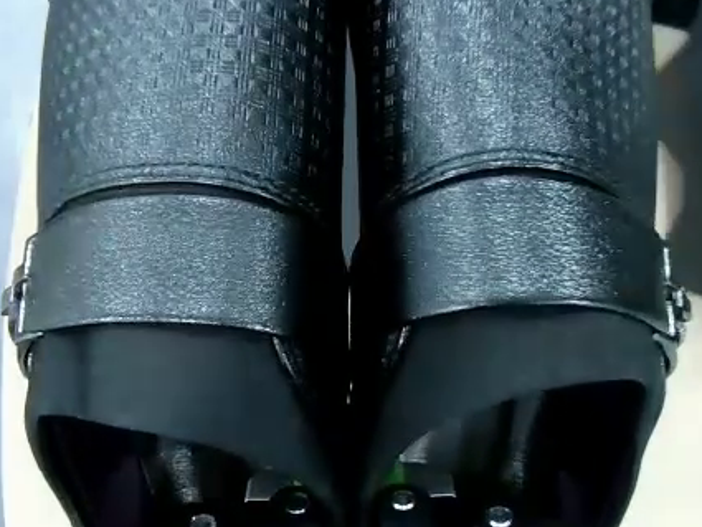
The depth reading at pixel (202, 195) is 9.7 centimetres.
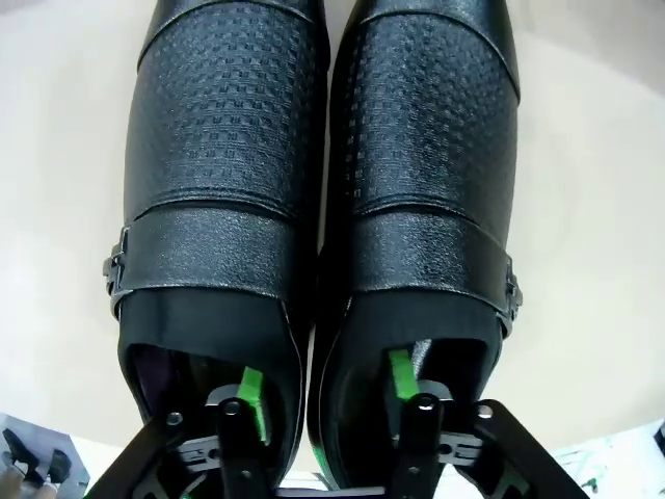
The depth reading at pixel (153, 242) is 9.8 centimetres.
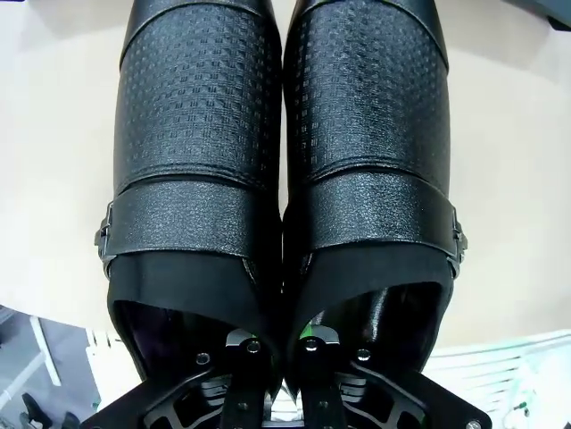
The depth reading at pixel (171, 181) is 9.7 centimetres.
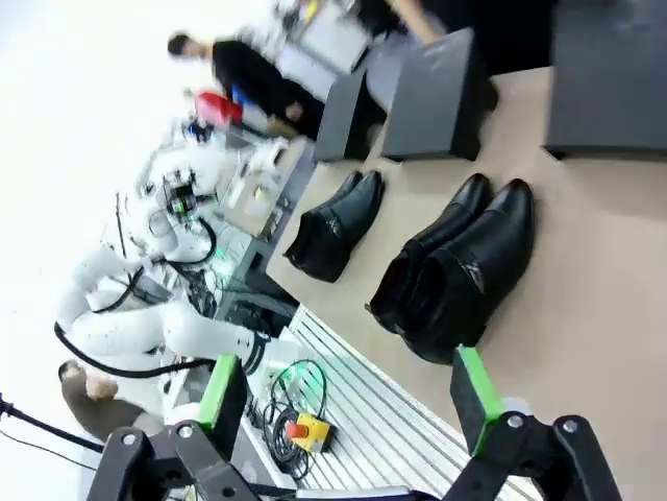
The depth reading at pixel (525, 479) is 42.8 centimetres.
